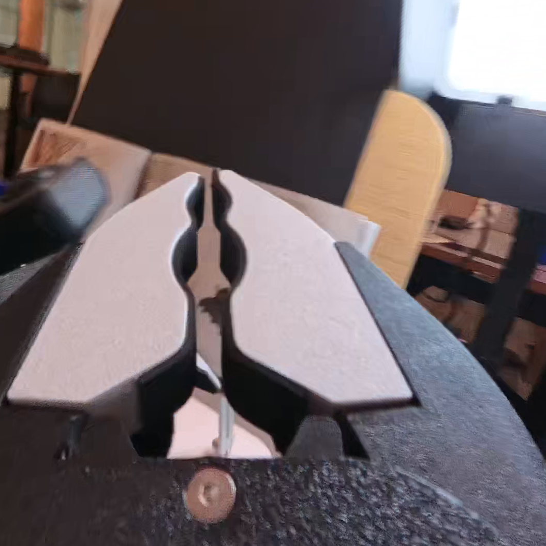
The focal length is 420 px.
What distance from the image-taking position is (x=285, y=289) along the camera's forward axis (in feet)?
0.28

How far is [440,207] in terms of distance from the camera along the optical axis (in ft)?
5.42

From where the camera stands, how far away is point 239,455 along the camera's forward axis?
0.45 m

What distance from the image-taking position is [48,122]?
0.40 metres

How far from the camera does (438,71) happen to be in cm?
33.5

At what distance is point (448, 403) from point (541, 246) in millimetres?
380

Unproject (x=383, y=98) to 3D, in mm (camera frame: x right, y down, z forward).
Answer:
(72, -119, 277)

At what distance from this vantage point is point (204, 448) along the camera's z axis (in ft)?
1.45

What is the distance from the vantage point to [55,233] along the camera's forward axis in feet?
0.45

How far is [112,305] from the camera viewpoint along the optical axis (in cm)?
7.8

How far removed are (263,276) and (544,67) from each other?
0.33 metres

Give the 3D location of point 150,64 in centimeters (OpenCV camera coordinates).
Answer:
(-11.2, -19.1, 34.2)

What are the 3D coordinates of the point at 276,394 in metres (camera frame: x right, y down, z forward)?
(0.000, 0.019, 0.073)

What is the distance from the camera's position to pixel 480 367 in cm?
7.9
